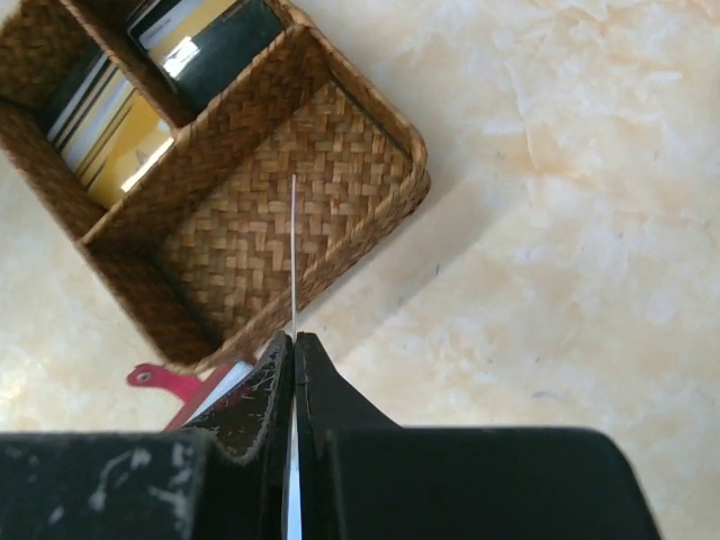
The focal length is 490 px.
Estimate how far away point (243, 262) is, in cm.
35.1
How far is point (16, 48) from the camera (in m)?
0.325
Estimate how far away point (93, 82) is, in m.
0.365
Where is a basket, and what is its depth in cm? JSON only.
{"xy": [186, 248], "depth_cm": 36.2}
